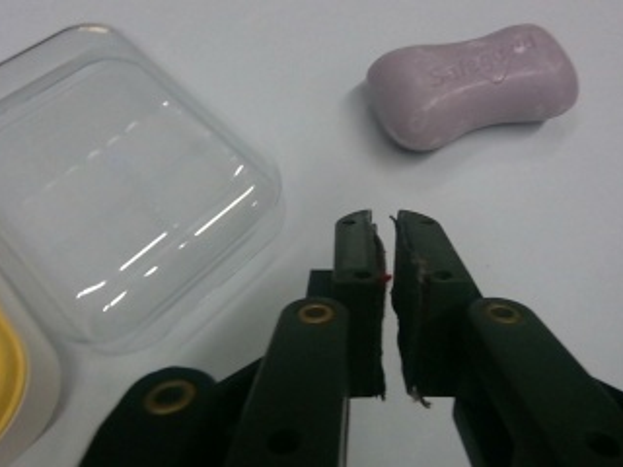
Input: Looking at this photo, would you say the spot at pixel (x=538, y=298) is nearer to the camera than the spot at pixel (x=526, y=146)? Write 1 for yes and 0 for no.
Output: 1
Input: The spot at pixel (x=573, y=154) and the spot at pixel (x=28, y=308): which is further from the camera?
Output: spot at pixel (x=573, y=154)
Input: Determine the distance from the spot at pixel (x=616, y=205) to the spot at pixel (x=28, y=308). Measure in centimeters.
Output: 24.3
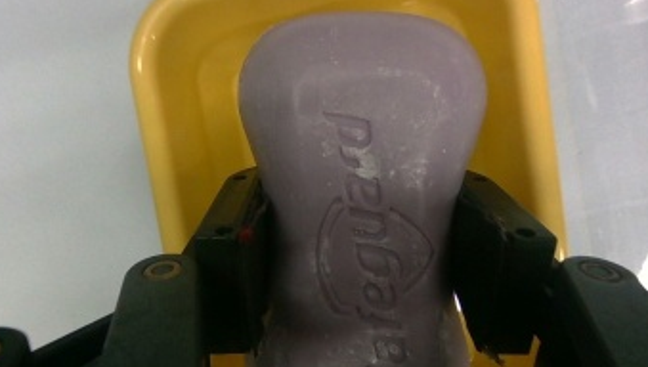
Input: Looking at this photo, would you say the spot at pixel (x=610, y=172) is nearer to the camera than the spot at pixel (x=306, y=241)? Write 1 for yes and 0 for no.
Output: 0
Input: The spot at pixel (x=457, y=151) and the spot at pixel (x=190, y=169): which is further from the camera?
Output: spot at pixel (x=190, y=169)
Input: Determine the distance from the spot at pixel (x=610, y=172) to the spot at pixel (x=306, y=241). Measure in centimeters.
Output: 10.2
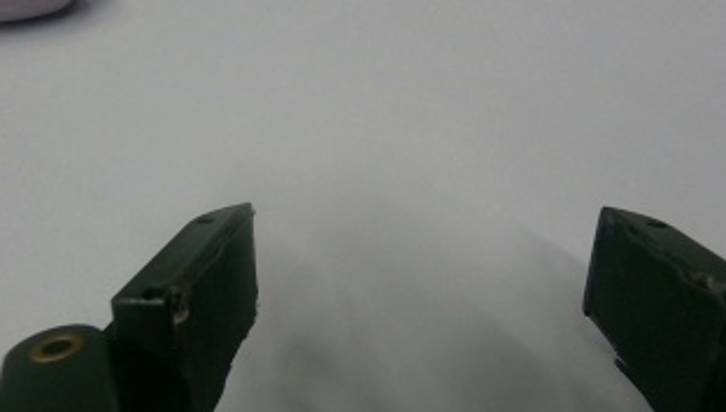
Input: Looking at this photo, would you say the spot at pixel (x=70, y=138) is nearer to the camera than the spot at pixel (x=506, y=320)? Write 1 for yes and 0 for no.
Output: 0
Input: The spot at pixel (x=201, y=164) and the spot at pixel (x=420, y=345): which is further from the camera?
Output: spot at pixel (x=201, y=164)
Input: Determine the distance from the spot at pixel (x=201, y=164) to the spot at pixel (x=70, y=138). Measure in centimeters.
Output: 4.3
